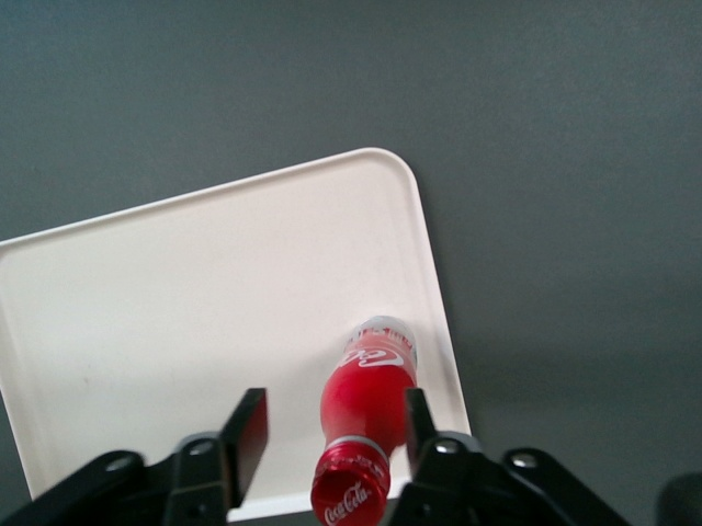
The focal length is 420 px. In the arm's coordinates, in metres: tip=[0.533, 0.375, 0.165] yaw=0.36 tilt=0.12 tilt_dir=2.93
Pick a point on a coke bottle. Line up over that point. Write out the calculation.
Coke bottle: pixel (368, 393)
Spot straight below the gripper: (353, 349)
Offset right in the image ≈ 0.011 m
Offset up in the image ≈ -0.010 m
Image right, in the arm's axes = (cos(yaw), sin(yaw)) = (cos(0.36), sin(0.36)) = (0.936, 0.352)
Image up, in the arm's axes = (-sin(yaw), cos(yaw)) = (-0.352, 0.936)
Move = offset right × image right + offset up × image up = 0.011 × (0.936, 0.352) + (-0.010) × (-0.352, 0.936) = (0.014, -0.005) m
Goal = tip + move = (0.533, 0.375) + (0.014, -0.005) = (0.547, 0.370) m
Length of the move = √(0.014² + (-0.005)²) = 0.015 m
Already lined up (within 0.02 m)? 0.015 < 0.02, so yes
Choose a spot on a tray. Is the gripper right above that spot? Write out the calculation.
Tray: pixel (197, 307)
Spot straight below the gripper: (353, 349)
Offset right in the image ≈ -0.134 m
Offset up in the image ≈ 0.009 m
Image right, in the arm's axes = (cos(yaw), sin(yaw)) = (cos(0.36), sin(0.36)) = (0.936, 0.352)
Image up, in the arm's axes = (-sin(yaw), cos(yaw)) = (-0.352, 0.936)
Move = offset right × image right + offset up × image up = -0.134 × (0.936, 0.352) + 0.009 × (-0.352, 0.936) = (-0.129, -0.039) m
Goal = tip + move = (0.533, 0.375) + (-0.129, -0.039) = (0.404, 0.336) m
Length of the move = √((-0.129)² + (-0.039)²) = 0.135 m
Lined up (within 0.02 m)? 0.135 ≥ 0.02, so no
